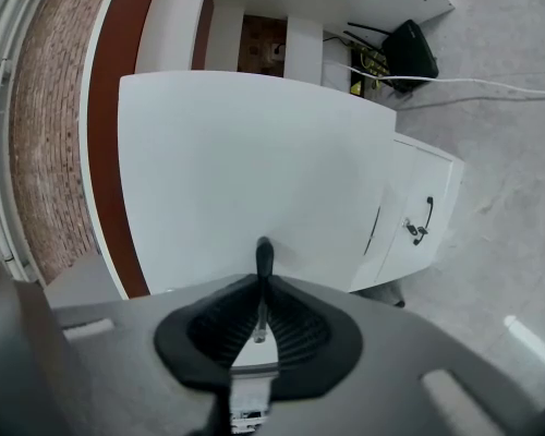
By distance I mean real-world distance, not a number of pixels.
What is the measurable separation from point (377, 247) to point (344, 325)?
296 millimetres

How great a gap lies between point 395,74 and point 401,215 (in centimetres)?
57.0

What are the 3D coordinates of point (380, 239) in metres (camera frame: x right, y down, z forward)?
(0.209, 0.046, 0.293)

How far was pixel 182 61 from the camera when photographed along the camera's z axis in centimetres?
12.7

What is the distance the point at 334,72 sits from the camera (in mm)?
560

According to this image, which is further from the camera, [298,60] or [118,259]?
[298,60]

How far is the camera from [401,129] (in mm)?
476

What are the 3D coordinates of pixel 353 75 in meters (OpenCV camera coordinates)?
(0.406, -0.665, 0.576)

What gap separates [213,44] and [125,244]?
666 mm

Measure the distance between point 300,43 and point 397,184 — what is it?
2.088 ft

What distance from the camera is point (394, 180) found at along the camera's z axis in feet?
0.800

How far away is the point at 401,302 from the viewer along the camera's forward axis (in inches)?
19.59

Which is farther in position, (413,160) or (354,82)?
(354,82)

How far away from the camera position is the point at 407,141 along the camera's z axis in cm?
21.8

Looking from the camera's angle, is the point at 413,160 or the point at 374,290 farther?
the point at 374,290

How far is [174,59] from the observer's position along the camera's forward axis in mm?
123

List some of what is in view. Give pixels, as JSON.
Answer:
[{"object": "black box", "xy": [411, 47]}, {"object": "dark drawer handle", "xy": [262, 254]}, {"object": "low white cabinet", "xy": [419, 222]}]

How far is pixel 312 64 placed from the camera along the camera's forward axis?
0.469 m
